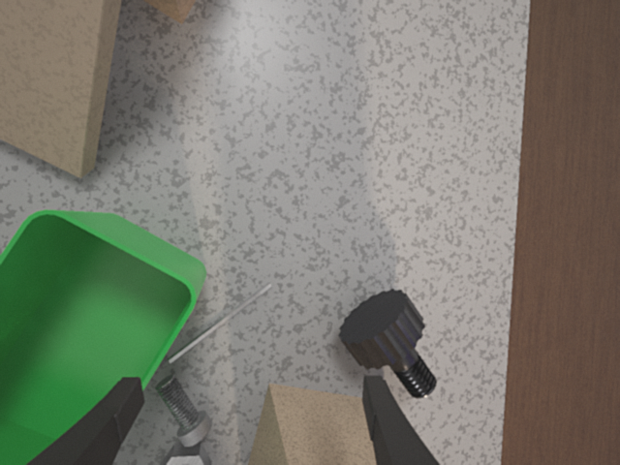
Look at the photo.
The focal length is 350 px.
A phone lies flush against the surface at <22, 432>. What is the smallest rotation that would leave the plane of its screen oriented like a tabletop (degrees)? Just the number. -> 89
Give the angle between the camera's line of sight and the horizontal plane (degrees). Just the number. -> 77
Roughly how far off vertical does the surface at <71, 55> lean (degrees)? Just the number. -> 49
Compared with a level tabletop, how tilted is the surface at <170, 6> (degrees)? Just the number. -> 90
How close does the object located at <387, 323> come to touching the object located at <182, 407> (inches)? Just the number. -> 3.5
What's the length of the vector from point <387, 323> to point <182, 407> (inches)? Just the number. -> 4.9
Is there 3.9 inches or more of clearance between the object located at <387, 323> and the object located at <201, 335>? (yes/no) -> No
